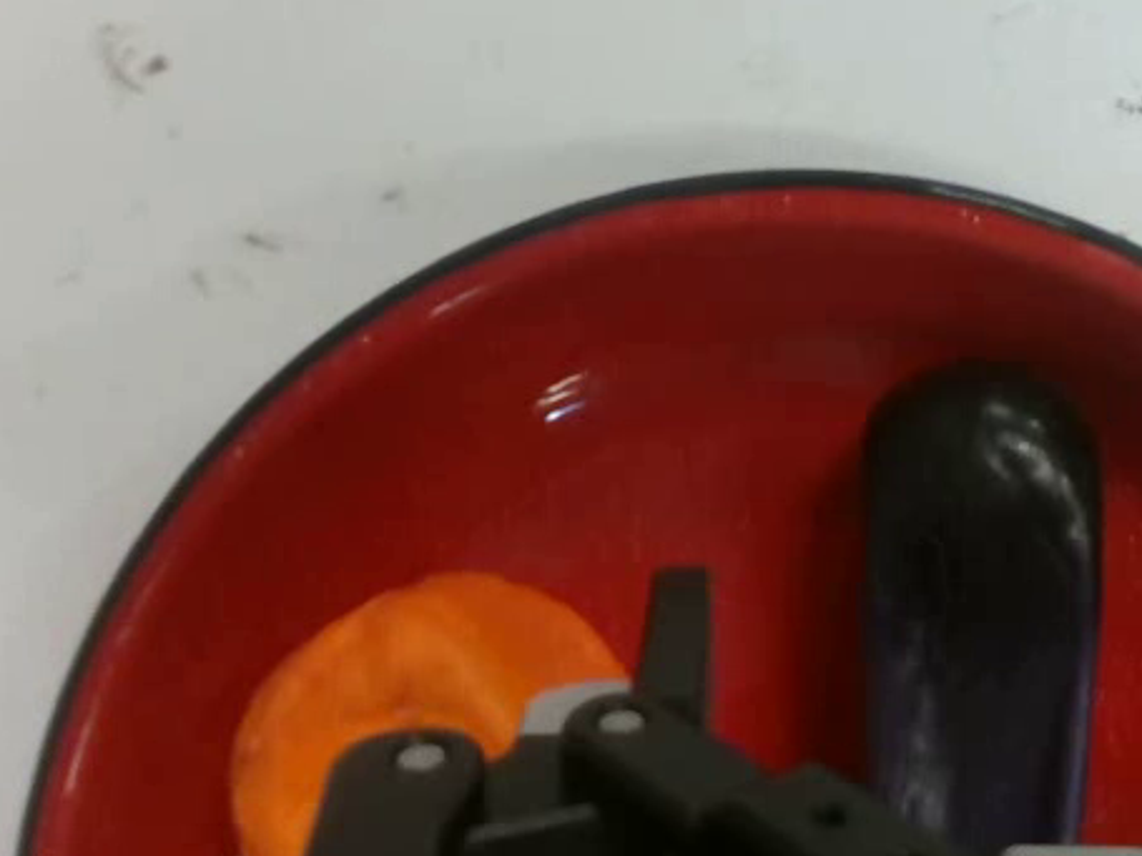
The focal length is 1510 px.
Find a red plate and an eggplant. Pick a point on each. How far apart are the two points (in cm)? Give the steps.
Red plate: at (631, 385), depth ~ 26.9 cm
Eggplant: at (982, 493), depth ~ 22.5 cm
Gap in the image plane ~ 5.9 cm
Depth gap = 26.9 - 22.5 = 4.4 cm
Total distance = sqrt(gap in the image plane**2 + depth gap**2) = sqrt(5.9**2 + 4.4**2) = 7.4 cm
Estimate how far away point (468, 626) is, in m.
0.227
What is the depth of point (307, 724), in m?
0.220
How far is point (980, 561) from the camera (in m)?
0.224
